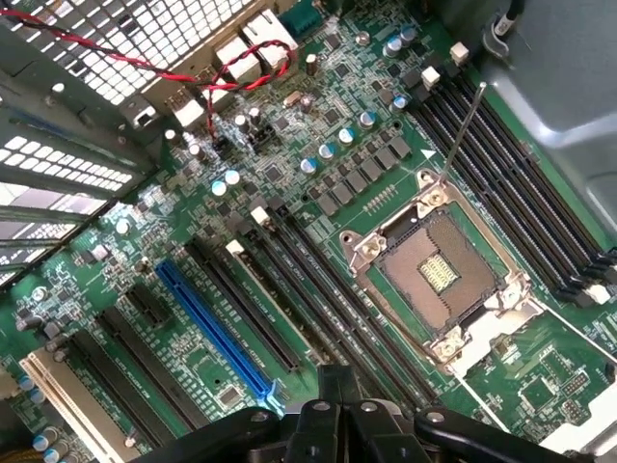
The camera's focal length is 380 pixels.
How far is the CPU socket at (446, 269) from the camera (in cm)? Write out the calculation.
Actual size ≈ 8.0 cm
Edges: (384, 318), (494, 232)
Size in the image = √((494 - 384)² + (318 - 232)²) = 140 px
Distance = focal length × actual size / size in the image = 380 × 8.0 / 140 = 21.7 cm
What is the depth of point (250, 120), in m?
0.208
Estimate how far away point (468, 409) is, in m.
0.215
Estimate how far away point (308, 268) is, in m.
0.209
